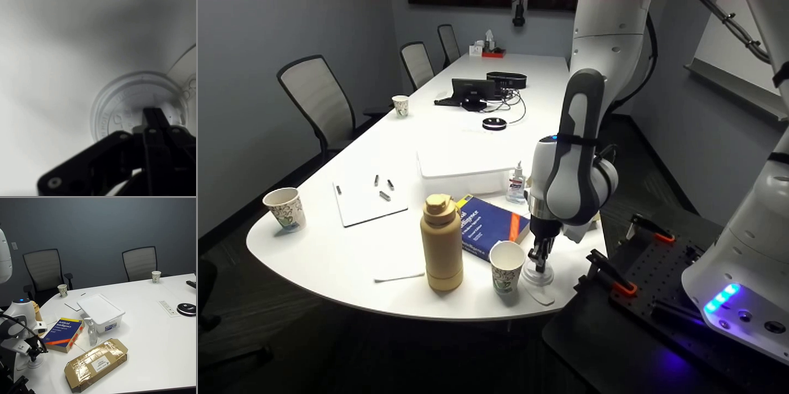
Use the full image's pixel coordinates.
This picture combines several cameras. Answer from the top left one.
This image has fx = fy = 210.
(1) depth of the surface at (142, 28)
Solution: roughly 17.2 cm
(2) Relative to the camera, is the surface at (61, 90) nearer than the surface at (92, 167)? Yes or no?
Solution: no
(3) The surface at (7, 13) and the surface at (12, 164): which of them is farther from the lens?
Solution: the surface at (12, 164)
(4) does the white lid near (123, 95) sit further than 8 cm away from the lens
Yes or no?
Solution: yes
(5) Please give distance of the white lid near (123, 95) from the surface at (7, 13).
Solution: roughly 11.4 cm
(6) What distance is there between the surface at (61, 90) and the surface at (122, 73)?
Solution: roughly 5.5 cm
(7) Looking at this photo, what's the depth of the surface at (122, 73)?
Solution: roughly 18.0 cm
(8) how far away is the surface at (147, 58) from the camera in this shot
Solution: roughly 17.8 cm
